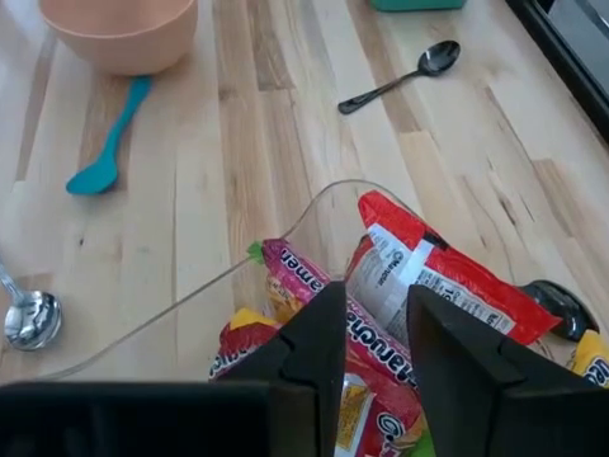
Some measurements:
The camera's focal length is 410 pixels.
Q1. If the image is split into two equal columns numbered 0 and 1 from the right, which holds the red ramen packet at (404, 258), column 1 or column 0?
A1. column 0

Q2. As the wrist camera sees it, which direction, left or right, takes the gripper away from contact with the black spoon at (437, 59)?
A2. left

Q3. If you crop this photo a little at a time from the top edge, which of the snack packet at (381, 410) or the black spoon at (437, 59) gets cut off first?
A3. the black spoon

